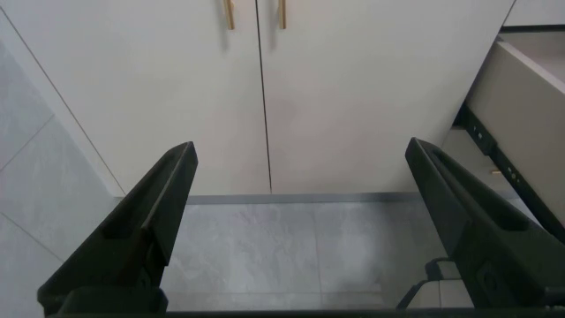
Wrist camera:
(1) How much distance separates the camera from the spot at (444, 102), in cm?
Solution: 57.9
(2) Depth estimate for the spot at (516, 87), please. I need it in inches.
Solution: 18.4
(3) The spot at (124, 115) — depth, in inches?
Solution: 22.8
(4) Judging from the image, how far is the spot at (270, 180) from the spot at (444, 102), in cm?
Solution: 42.1
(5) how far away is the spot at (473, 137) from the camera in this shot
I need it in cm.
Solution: 57.4
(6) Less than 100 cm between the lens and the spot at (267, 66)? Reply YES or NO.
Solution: YES
